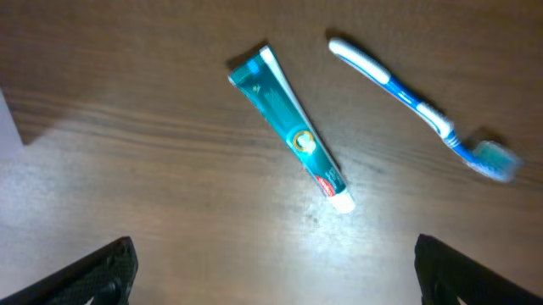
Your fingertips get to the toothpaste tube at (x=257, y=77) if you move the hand 9 mm to the left, 38 mm up and 124 mm forward.
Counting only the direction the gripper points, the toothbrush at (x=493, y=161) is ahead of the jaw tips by 130 mm.
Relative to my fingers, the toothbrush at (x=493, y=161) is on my right.
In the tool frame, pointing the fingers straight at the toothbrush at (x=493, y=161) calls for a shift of 184 mm to the right and 29 mm down.
